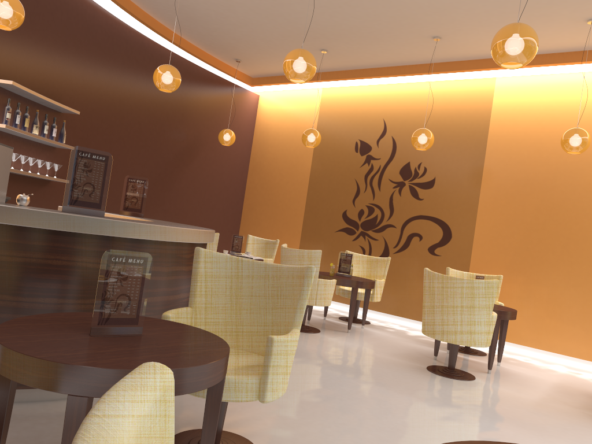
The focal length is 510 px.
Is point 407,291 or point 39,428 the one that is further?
point 407,291

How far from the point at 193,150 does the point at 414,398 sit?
625cm

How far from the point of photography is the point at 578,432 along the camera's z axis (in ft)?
12.6

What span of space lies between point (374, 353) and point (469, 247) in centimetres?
281

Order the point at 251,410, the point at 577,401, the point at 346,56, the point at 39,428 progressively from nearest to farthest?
the point at 39,428
the point at 251,410
the point at 577,401
the point at 346,56

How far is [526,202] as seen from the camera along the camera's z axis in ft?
23.5

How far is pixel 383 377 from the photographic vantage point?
182 inches

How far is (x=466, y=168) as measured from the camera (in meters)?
7.70

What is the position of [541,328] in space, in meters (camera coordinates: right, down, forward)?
(3.30, 1.42, 6.88)

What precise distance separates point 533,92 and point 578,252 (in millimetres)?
2323

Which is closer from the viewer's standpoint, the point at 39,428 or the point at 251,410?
the point at 39,428

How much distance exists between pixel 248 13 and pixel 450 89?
330 cm

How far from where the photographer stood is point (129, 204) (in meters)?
5.29

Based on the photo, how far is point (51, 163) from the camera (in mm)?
6129

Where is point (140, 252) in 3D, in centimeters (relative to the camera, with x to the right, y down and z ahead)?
(-63, 12, 206)

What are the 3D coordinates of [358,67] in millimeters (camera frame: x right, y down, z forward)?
(1018, -2532, 8396)

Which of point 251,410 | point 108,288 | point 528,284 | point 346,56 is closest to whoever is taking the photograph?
point 108,288

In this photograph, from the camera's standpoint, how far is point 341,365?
15.9ft

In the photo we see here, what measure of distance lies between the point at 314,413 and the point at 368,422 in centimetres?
36

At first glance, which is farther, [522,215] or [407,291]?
[407,291]

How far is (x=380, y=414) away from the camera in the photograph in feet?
11.8

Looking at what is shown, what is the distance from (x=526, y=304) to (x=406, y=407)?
12.9ft

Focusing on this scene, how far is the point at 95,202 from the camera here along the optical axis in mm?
3238
